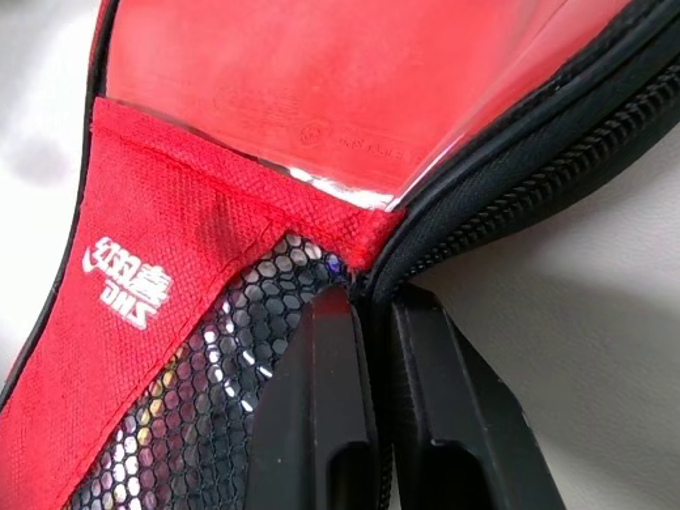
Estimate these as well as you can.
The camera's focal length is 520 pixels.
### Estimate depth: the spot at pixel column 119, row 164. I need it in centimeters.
13.3 centimeters

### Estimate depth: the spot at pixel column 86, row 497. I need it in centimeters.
12.9 centimeters

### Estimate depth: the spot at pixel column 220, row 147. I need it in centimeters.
11.8 centimeters

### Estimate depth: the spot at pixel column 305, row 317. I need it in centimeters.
7.9 centimeters

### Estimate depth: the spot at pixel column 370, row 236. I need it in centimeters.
8.7 centimeters

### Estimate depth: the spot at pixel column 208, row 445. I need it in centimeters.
10.9 centimeters

